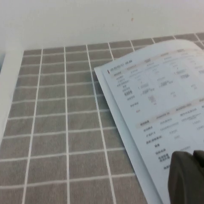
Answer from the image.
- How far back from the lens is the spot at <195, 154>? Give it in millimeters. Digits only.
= 107
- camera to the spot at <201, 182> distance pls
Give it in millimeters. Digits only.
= 85
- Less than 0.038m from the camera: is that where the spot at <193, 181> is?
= nope
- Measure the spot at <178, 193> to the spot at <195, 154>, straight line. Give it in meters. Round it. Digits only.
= 0.02
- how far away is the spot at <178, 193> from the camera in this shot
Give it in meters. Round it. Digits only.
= 0.10
